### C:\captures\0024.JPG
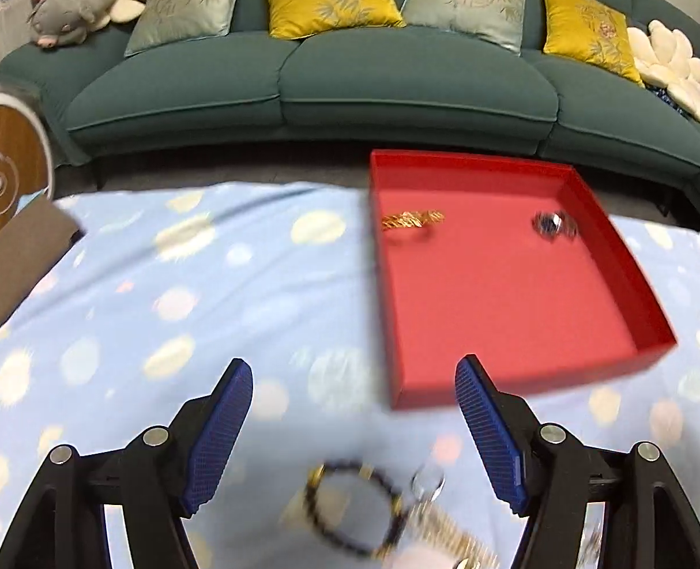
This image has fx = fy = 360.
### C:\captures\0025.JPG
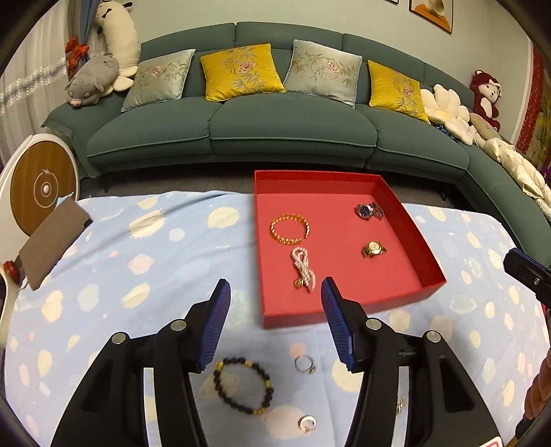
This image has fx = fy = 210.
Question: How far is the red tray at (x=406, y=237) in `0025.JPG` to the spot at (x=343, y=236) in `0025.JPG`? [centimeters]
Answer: 10.9

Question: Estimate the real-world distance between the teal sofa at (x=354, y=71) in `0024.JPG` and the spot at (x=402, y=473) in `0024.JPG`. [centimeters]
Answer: 80.6

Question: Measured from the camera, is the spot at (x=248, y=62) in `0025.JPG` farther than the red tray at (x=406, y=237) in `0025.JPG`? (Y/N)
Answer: Y

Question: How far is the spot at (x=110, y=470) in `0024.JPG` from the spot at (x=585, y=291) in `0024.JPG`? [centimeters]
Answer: 36.6

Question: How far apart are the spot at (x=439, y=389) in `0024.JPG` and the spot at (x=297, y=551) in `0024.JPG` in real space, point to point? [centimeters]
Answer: 13.2

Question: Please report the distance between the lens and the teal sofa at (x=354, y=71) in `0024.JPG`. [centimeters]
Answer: 72.4

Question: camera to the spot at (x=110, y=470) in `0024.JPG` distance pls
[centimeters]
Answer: 6.3

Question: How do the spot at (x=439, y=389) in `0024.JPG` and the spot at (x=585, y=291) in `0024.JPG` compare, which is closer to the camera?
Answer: spot at (x=439, y=389) in `0024.JPG`

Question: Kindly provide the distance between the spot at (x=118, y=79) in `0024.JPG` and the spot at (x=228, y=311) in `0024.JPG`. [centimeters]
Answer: 95.9

